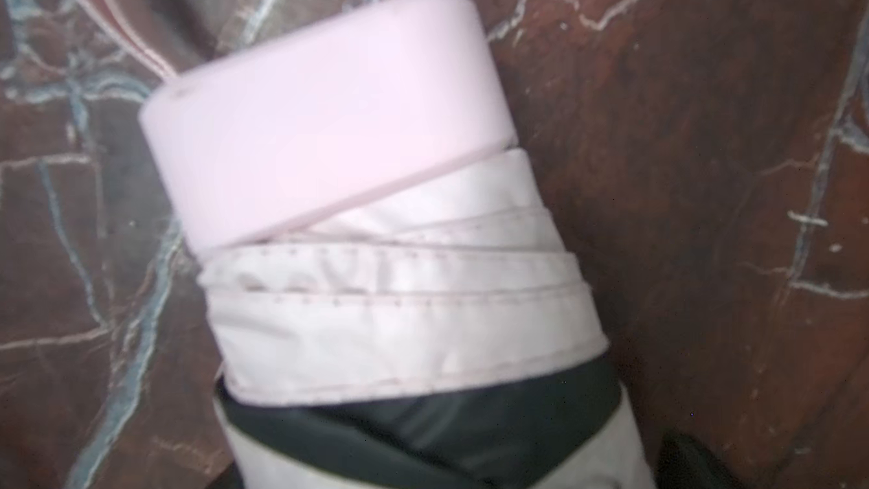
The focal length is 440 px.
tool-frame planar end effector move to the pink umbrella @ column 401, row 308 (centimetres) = left: 1 and up: 5
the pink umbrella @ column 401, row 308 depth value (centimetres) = 6
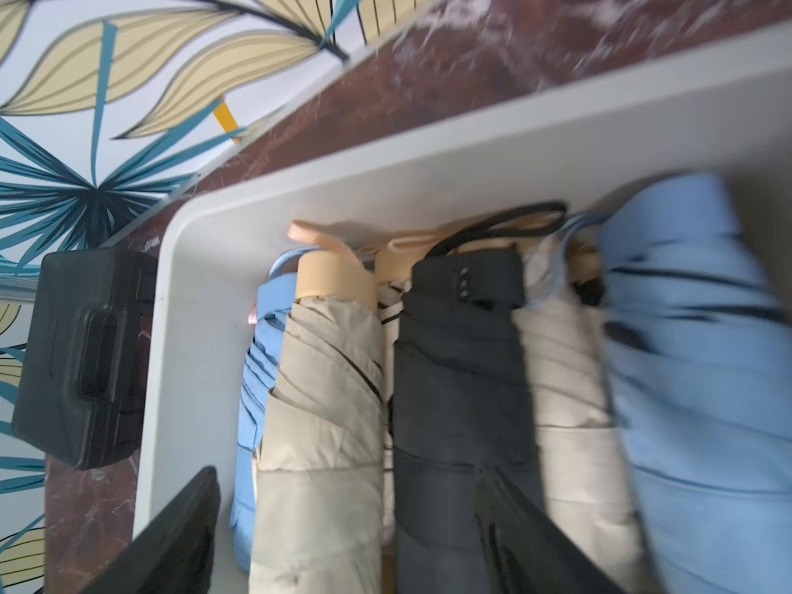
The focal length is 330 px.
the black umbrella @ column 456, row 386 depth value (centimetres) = 14
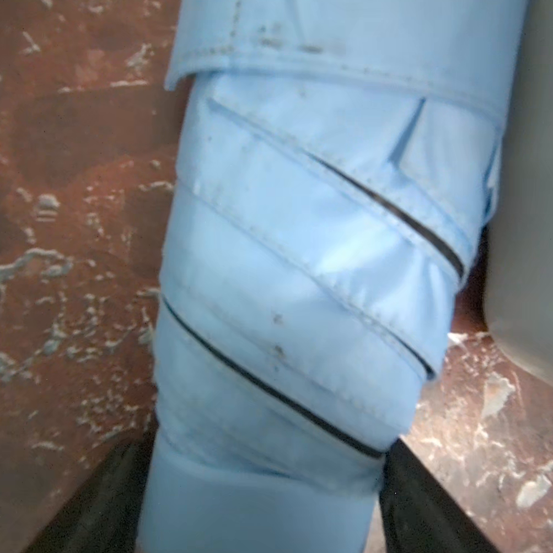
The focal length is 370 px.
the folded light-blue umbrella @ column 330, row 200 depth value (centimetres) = 6
